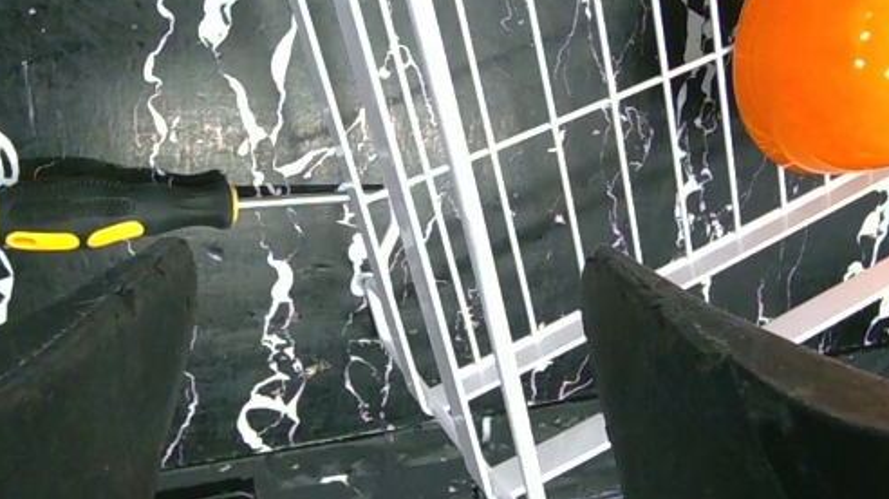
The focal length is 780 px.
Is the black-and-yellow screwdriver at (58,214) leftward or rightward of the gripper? Left
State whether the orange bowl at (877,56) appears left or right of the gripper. Right
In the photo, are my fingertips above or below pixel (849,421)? Above
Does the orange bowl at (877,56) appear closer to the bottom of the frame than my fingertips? No
